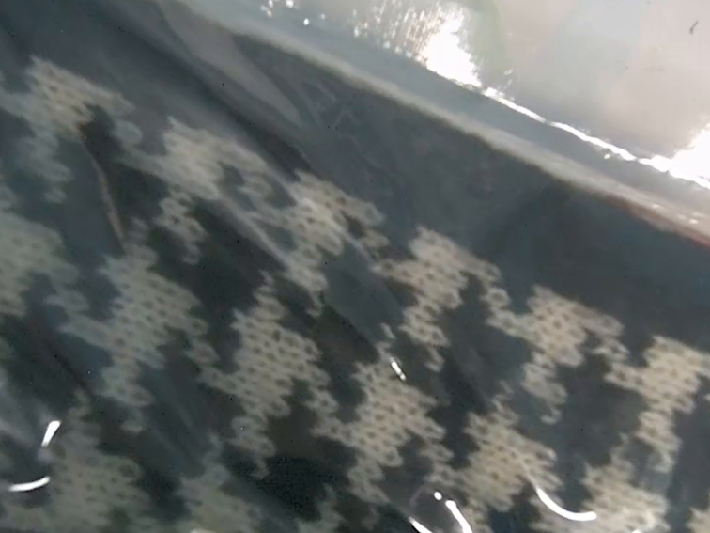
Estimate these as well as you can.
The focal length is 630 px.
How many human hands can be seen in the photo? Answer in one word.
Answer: Zero
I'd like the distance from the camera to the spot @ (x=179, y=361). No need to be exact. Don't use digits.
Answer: twelve centimetres
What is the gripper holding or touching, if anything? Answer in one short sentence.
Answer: No gripper can be seen in the photo, and nothing is visibly being held.
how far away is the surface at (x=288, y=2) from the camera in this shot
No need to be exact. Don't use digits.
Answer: thirteen centimetres
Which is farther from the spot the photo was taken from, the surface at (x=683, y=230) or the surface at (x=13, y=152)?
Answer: the surface at (x=683, y=230)
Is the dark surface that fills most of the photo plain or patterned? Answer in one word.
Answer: Patterned
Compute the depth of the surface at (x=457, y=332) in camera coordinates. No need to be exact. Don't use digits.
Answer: twelve centimetres
